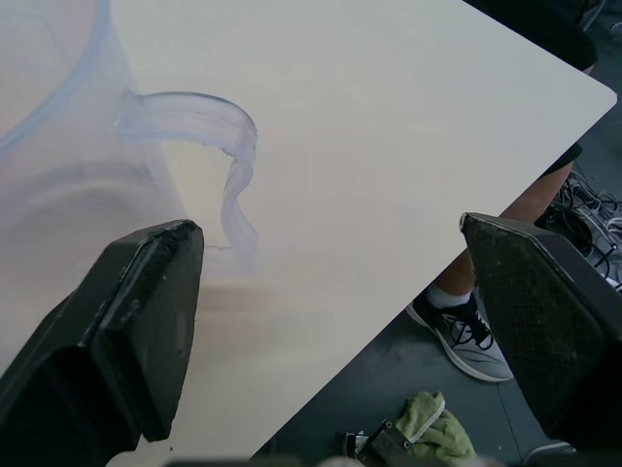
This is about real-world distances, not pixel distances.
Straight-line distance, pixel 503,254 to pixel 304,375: 9.0 cm.
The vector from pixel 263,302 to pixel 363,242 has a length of 5.7 cm.
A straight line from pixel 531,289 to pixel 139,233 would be 7.5 cm long.
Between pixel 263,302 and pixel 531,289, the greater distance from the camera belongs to pixel 263,302.
